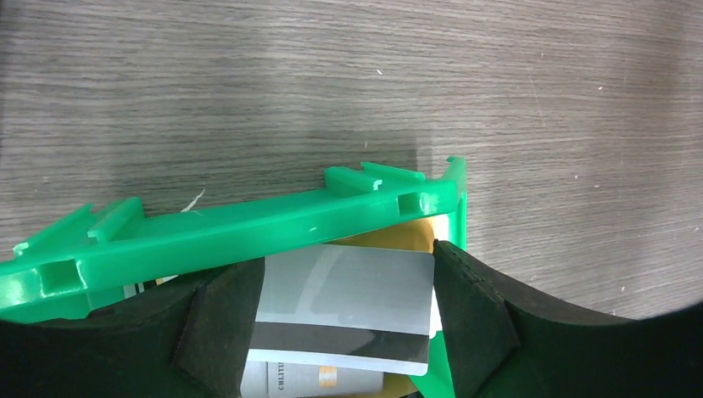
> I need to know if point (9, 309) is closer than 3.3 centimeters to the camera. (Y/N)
N
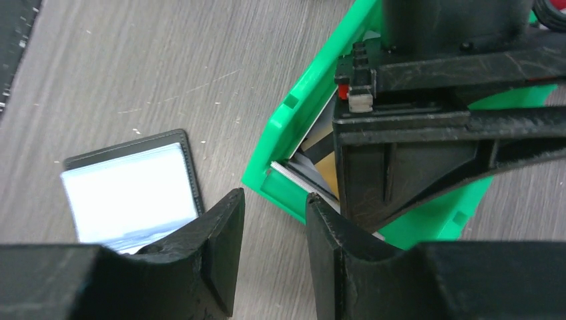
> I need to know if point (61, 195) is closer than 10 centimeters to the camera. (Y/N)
N
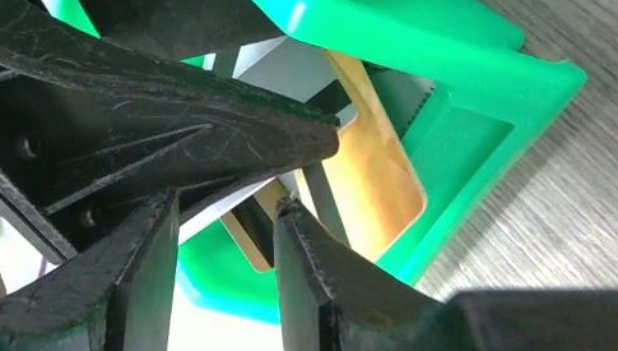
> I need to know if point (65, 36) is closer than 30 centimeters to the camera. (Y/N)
Y
